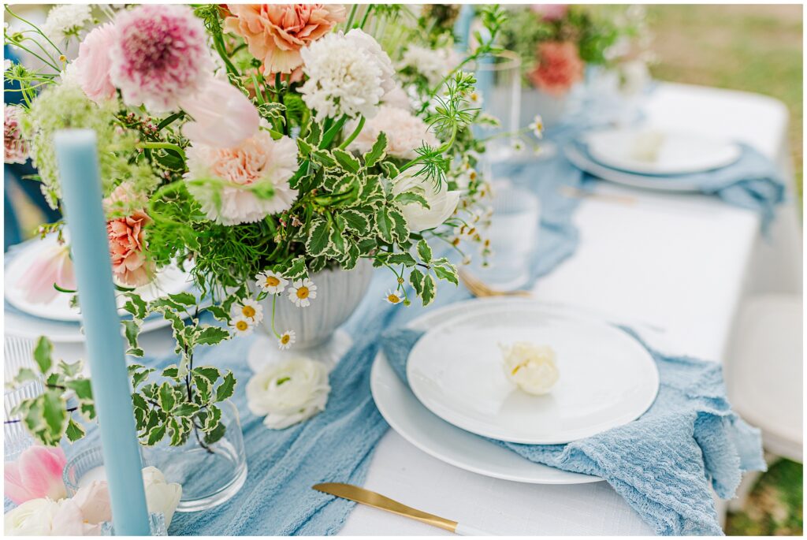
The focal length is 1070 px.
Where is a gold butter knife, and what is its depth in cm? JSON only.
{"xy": [396, 508], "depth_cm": 80.8}
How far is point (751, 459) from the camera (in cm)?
91.1
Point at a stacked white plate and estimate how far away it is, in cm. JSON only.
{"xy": [501, 409], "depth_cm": 89.1}
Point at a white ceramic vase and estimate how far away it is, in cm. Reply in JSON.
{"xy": [314, 318], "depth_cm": 92.2}
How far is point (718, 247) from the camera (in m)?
1.215
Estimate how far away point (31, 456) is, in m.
0.773
